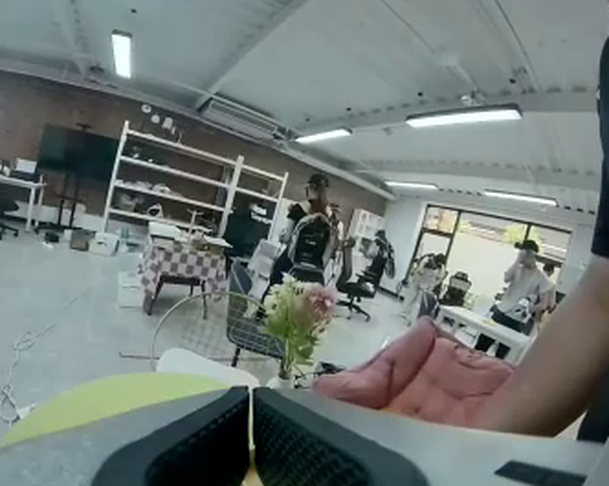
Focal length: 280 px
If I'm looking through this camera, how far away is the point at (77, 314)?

169.6 centimeters

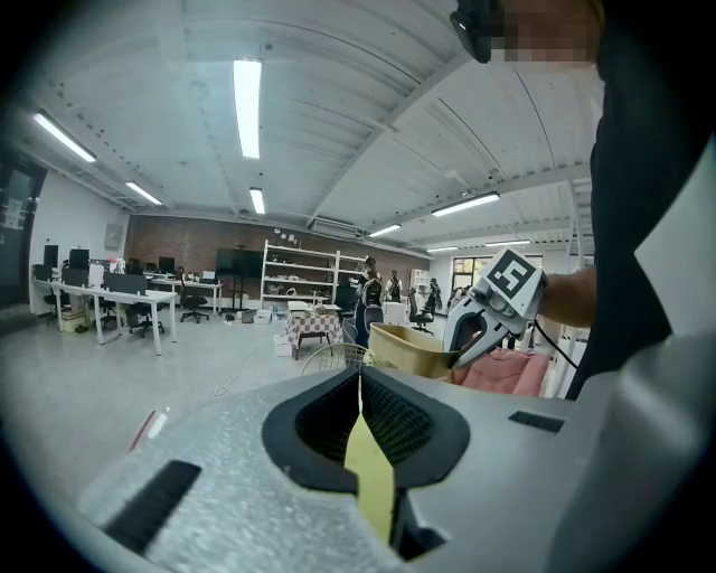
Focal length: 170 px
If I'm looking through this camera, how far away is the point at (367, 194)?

317.4 centimeters

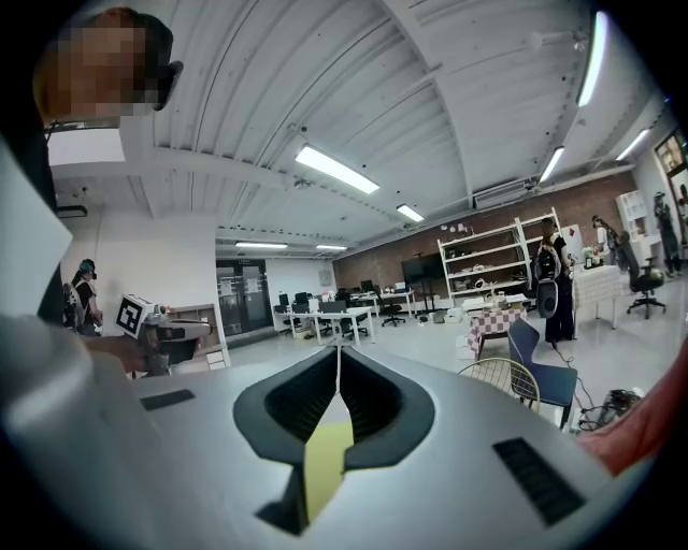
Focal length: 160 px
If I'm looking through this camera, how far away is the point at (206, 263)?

215.4 centimeters

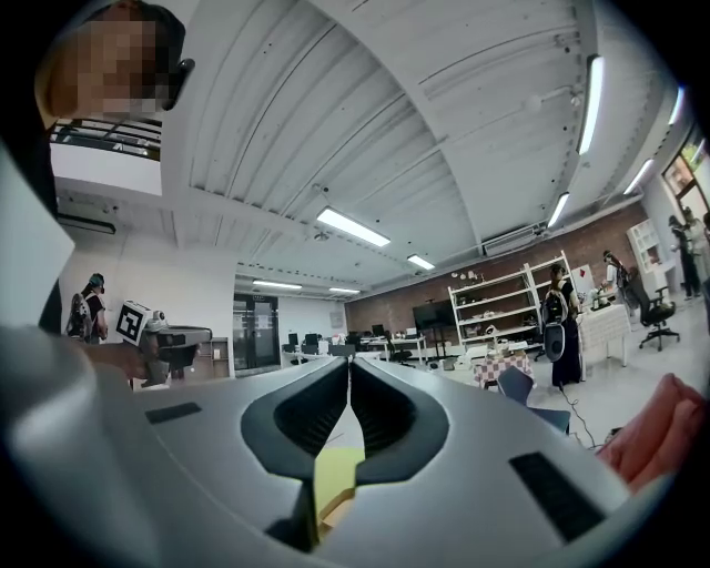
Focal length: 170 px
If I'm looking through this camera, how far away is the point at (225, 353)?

211.8 centimeters

